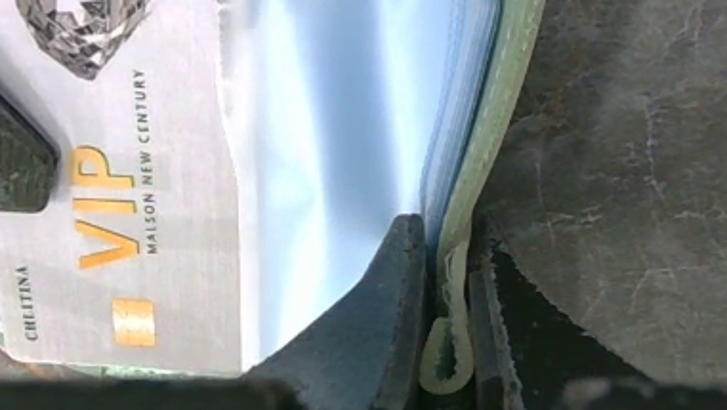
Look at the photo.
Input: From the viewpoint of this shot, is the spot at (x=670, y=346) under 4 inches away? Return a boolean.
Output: false
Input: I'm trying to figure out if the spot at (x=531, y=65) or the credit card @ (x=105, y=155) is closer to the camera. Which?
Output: the spot at (x=531, y=65)
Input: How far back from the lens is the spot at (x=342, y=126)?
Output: roughly 6.0 inches
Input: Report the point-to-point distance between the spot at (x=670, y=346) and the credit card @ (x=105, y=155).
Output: roughly 4.4 inches
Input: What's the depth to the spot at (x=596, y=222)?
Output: roughly 5.7 inches
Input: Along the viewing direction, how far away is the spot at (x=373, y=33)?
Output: roughly 5.7 inches
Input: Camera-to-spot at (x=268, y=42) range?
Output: roughly 5.9 inches
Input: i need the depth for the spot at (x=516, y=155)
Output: roughly 5.8 inches
